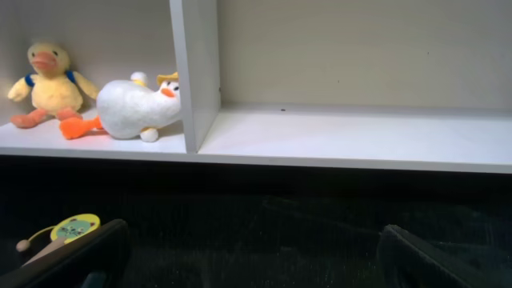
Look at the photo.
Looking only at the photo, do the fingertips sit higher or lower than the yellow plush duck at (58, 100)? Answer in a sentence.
In the photo, the fingertips appear lower than the yellow plush duck at (58, 100).
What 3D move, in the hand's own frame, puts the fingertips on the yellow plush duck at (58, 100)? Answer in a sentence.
Go 301 mm to the left, 50 mm down and 297 mm forward.
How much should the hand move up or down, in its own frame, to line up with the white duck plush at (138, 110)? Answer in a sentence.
For the arm to point straight at the white duck plush at (138, 110), its up/down shift in the gripper frame is 47 mm down.
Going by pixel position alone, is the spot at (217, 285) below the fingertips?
Yes.
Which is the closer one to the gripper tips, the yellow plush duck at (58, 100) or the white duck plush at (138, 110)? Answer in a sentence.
I'd say the white duck plush.
